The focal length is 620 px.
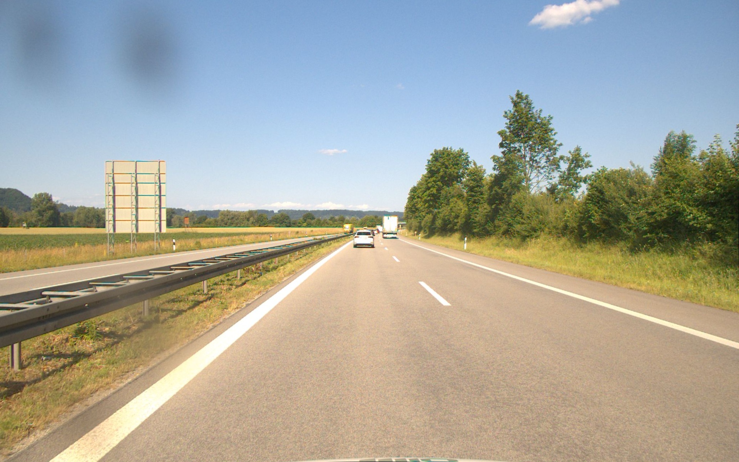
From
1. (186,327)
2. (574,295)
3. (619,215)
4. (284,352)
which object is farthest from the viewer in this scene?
(619,215)

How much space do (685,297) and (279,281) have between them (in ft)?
35.6

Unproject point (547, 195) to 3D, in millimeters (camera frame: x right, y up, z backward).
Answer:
(12564, 2202, -45372)

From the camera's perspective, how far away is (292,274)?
2130cm

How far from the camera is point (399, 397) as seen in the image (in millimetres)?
5754

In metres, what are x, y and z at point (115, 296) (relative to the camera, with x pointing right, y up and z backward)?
(-3.38, -0.86, -8.09)

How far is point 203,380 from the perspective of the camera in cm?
628

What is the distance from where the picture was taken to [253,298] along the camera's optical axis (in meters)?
13.7

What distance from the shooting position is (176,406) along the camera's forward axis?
5.36 metres

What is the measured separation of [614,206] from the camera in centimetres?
2997

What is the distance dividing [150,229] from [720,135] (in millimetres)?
43655

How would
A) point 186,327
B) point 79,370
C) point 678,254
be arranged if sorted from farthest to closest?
point 678,254 > point 186,327 > point 79,370

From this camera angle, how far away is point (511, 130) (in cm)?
5409

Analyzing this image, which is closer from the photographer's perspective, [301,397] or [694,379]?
[301,397]

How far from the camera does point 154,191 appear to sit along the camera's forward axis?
2071 inches

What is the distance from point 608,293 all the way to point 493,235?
4324 cm

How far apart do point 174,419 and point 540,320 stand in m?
7.44

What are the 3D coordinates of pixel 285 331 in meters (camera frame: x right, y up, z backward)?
(-1.37, -1.49, -9.36)

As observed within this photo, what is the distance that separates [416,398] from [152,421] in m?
2.30

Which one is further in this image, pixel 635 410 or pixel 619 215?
pixel 619 215

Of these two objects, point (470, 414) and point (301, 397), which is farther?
point (301, 397)

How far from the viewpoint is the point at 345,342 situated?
8442 mm

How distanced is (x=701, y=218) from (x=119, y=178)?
148 ft
